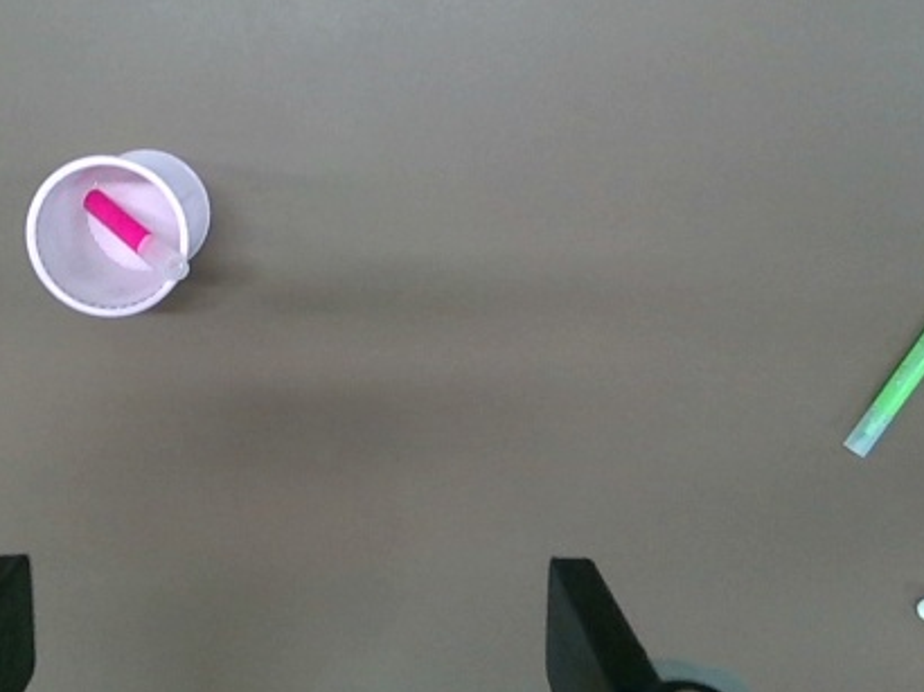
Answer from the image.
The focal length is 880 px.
**Question:** the cup relative to the jaws, all three axes please
Answer in mm. A rough figure will do.
**Answer:** Left 150mm, up 14mm, forward 372mm

**Question:** In the gripper's frame of reference, is the pink marker up or down from the jaws' axis, and how much (mm)? A rough figure will do.
**Answer:** Up 49mm

**Question:** if the hand moves 900mm straight ahead, does it still fall short of the pink marker
**Answer:** No

**Question:** On which side, left or right, of the fingers is the pink marker?
**Answer:** Left

